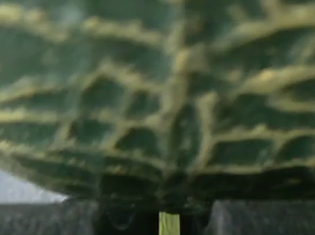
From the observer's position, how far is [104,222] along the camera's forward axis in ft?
0.131

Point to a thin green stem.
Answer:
[169,231]

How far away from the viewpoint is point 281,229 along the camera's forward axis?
1.34 inches

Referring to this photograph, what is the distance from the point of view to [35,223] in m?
0.035

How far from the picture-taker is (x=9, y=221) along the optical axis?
0.115 feet

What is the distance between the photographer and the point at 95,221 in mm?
38

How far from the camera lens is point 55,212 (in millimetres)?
35
